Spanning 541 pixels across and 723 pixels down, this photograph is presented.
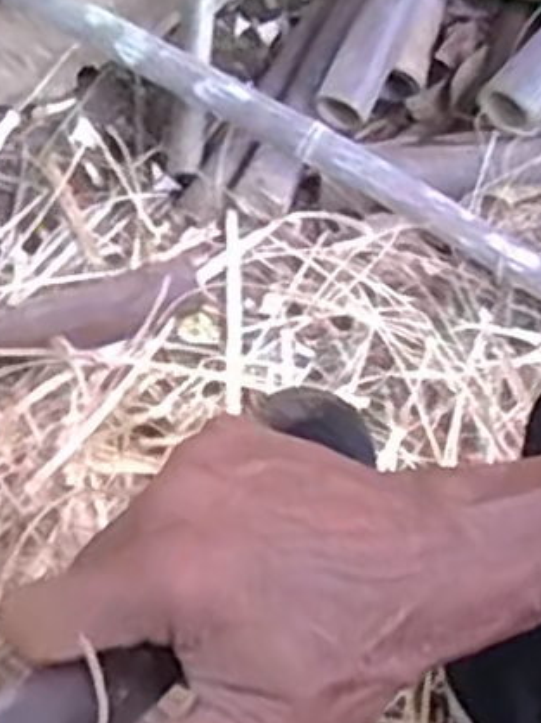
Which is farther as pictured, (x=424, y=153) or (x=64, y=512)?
(x=424, y=153)

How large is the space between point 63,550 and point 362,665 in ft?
2.54

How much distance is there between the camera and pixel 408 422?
48.54 inches

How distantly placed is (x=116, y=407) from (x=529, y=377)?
44.4 centimetres

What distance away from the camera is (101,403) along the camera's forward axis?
1257mm

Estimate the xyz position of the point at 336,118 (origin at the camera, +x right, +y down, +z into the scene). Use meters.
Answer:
(0.083, -0.307, 1.444)

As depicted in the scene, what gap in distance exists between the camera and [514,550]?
1.173 ft

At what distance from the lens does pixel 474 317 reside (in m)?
1.31

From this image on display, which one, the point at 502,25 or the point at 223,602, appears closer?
the point at 223,602

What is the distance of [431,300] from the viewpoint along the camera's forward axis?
1.32 meters

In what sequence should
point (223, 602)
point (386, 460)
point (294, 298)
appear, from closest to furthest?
point (223, 602), point (386, 460), point (294, 298)

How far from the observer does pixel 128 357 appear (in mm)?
1288

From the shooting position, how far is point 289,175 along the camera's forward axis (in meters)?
1.41

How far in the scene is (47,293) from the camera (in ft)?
4.31

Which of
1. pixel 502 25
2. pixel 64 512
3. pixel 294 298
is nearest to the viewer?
pixel 64 512

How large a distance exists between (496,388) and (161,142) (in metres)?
0.57

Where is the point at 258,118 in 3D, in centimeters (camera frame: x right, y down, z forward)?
(-1.4, -28.9, 136.4)

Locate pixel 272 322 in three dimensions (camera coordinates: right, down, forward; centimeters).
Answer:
(0.3, -4.5, 133.9)

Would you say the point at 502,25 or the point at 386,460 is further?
the point at 502,25

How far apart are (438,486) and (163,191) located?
44.79 inches

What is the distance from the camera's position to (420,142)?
4.768 feet

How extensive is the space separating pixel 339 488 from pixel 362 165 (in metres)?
1.03

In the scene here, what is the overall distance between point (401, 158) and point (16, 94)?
510 mm
